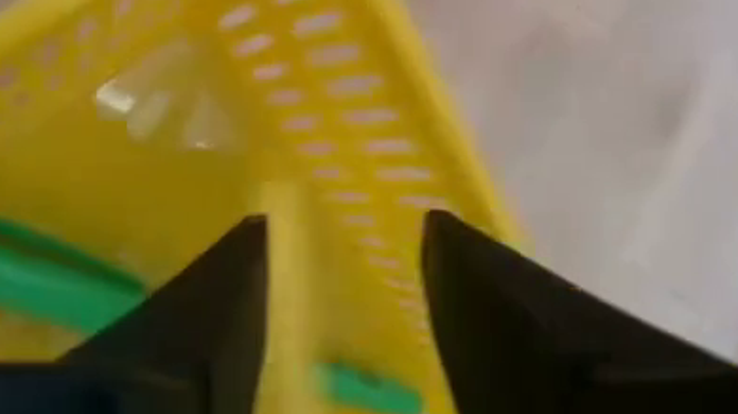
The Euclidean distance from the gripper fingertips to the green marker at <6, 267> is 3 inches.
